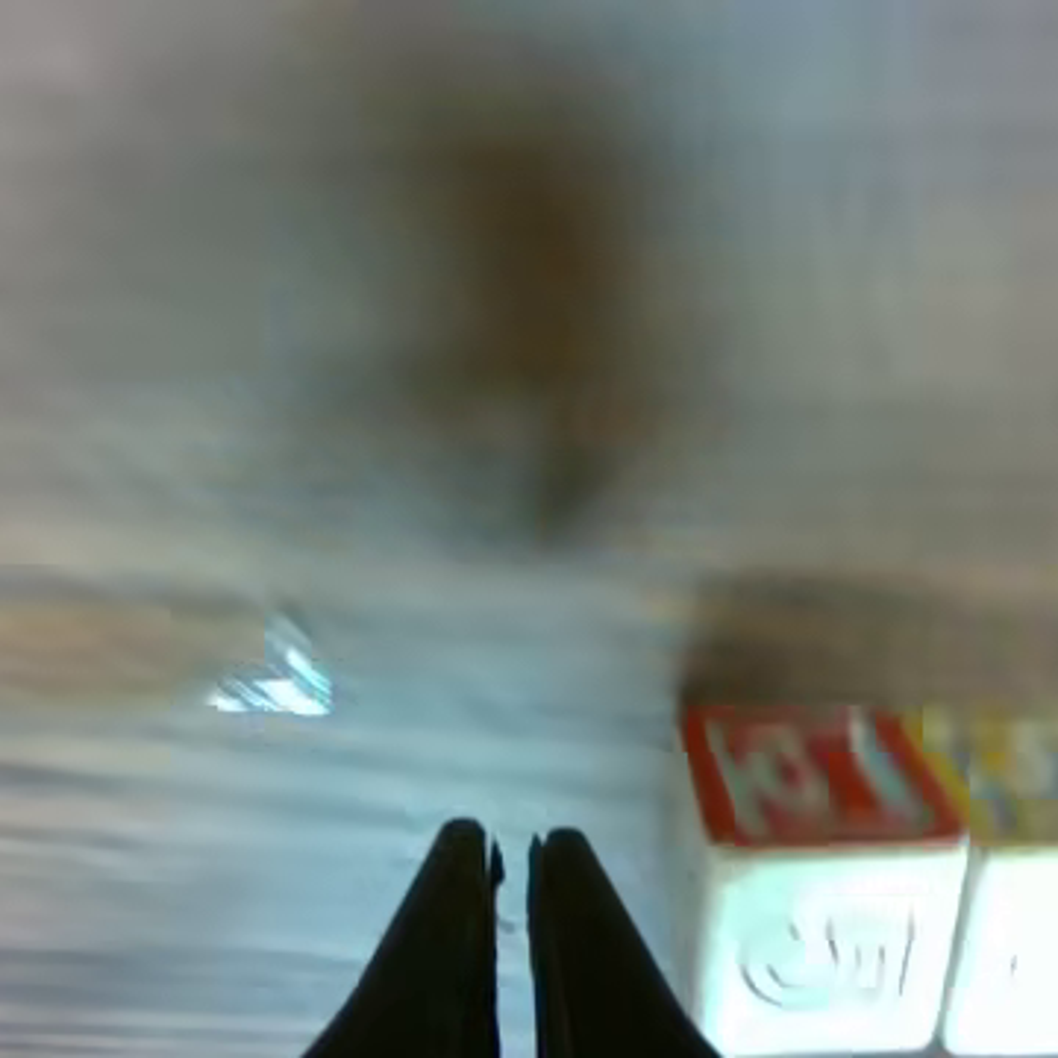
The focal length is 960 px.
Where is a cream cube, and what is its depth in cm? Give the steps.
Pixel: (818, 818)
Opposite edges: (692, 881), (962, 881)
Size in pixels = 962 - 692 = 270 px
Physical size ≈ 2.7 cm
Distance from the camera = focal length × physical size / size in pixels = 960 × 2.7 / 270 = 9.6 cm
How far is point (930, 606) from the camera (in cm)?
12.1
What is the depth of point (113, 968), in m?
0.141
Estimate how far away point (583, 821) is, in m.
0.133
